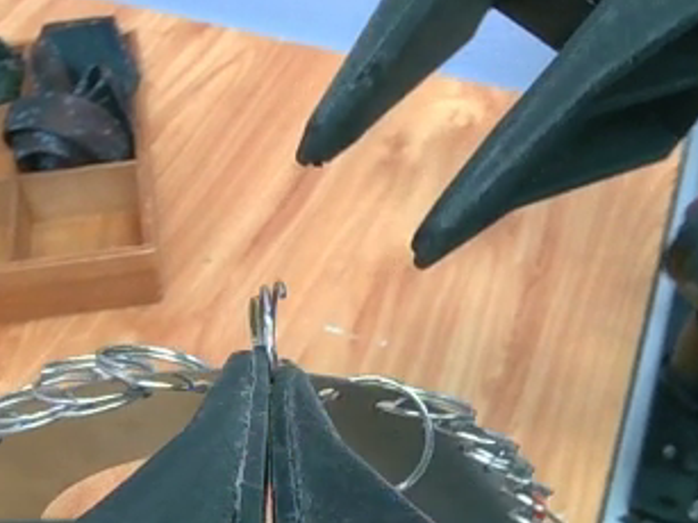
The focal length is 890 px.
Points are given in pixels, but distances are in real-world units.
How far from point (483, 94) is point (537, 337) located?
256 mm

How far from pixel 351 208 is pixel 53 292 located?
21.8 cm

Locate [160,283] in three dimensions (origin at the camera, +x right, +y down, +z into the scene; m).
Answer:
(-0.122, 0.014, 0.564)

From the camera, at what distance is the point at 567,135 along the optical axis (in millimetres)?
170

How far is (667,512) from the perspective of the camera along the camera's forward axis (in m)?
0.480

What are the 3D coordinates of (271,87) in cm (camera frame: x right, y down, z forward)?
(-6.6, -14.5, 74.3)

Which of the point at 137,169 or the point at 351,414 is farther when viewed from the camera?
the point at 137,169

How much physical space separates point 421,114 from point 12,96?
31.7 cm

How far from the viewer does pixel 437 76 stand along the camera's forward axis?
760mm

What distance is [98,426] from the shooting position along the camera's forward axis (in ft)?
0.512

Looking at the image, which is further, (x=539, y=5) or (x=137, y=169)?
(x=137, y=169)

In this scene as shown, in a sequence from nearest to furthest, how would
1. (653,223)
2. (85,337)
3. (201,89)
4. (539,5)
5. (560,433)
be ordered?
(539,5) → (560,433) → (85,337) → (653,223) → (201,89)

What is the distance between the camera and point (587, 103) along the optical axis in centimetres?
15.8

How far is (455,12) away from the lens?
7.15 inches

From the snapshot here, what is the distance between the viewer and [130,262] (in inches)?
21.41

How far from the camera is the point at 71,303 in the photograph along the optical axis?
21.94 inches

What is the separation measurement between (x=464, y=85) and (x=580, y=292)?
0.235 meters

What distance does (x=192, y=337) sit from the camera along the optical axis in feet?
1.826

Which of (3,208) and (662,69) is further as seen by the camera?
(3,208)

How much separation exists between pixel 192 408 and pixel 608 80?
92mm

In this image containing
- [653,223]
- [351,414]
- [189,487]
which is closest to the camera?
[189,487]

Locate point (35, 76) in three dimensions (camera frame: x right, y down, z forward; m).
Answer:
(-0.224, -0.132, 0.618)

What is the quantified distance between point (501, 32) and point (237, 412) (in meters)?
0.690
